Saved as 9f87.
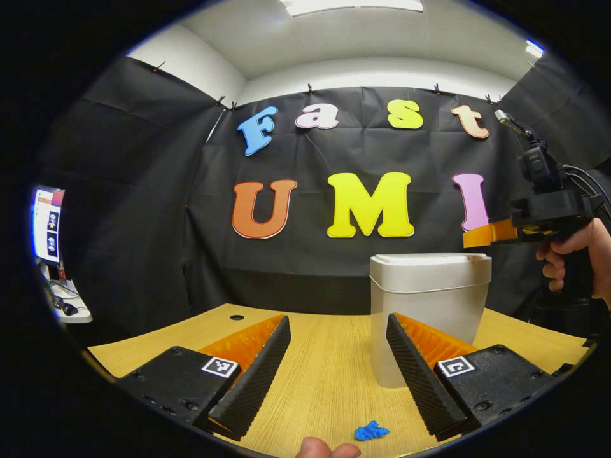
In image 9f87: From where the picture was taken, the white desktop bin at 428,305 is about 21.3 centimeters away.
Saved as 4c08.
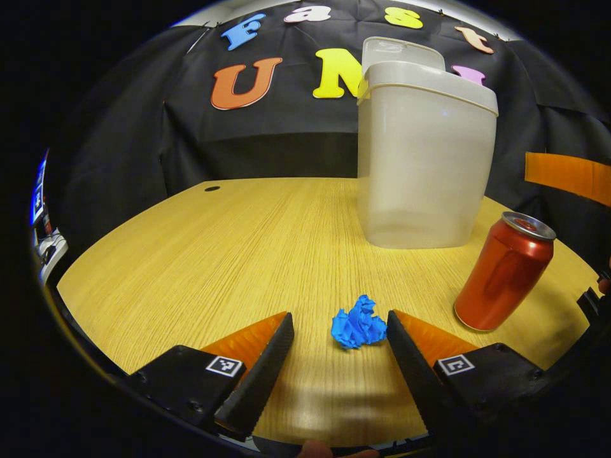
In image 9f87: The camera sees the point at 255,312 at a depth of 68.7 centimeters.
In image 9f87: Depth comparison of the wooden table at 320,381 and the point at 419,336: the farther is the wooden table at 320,381.
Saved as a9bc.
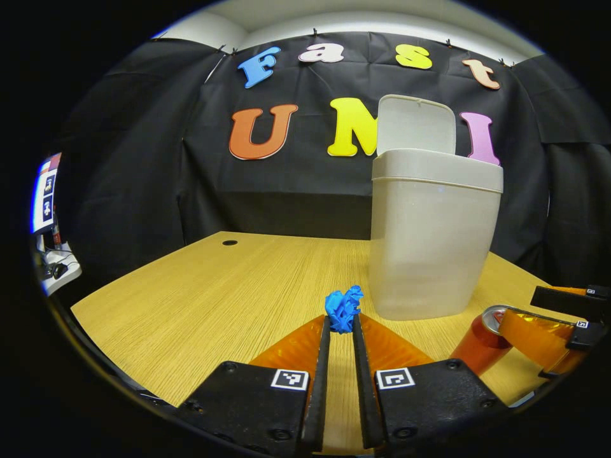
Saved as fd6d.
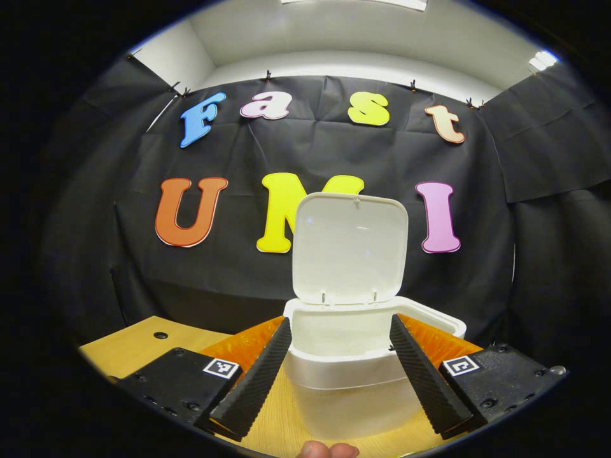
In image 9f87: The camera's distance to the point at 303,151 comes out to 87.6 centimeters.
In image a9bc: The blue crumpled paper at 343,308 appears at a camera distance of 14.4 centimeters.
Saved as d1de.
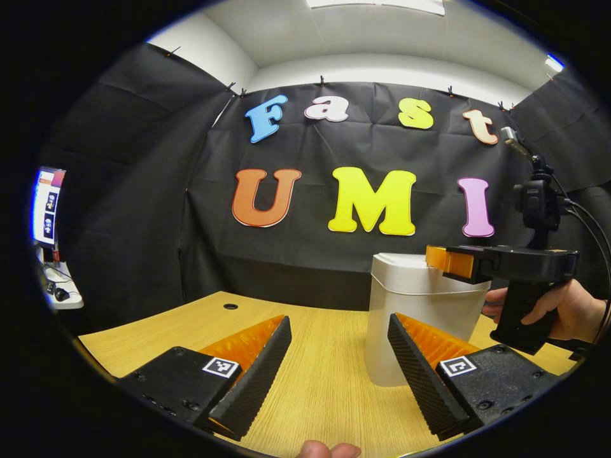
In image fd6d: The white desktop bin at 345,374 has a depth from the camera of 12.2 centimeters.
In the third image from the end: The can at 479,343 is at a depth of 9.8 centimeters.
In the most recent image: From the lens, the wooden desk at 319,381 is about 27.7 centimeters away.
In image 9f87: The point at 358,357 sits 36.9 centimeters from the camera.
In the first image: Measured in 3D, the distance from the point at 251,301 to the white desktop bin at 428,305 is 70.8 centimeters.
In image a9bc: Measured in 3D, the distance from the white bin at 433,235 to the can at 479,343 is 15.8 centimeters.
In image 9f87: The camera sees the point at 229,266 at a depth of 81.2 centimeters.
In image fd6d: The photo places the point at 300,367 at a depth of 13.3 centimeters.
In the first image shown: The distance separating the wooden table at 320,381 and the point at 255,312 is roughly 45.6 centimeters.
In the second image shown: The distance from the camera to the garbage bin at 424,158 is 19.0 centimeters.
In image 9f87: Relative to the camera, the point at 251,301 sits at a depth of 76.6 centimeters.
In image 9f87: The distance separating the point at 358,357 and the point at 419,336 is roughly 37.6 centimeters.
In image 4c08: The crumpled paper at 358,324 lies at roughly 13.5 centimeters from the camera.
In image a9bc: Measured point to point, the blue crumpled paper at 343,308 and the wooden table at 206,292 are 30.7 centimeters apart.
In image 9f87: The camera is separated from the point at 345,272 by 71.0 centimeters.
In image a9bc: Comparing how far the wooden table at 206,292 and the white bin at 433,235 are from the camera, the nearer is the white bin.
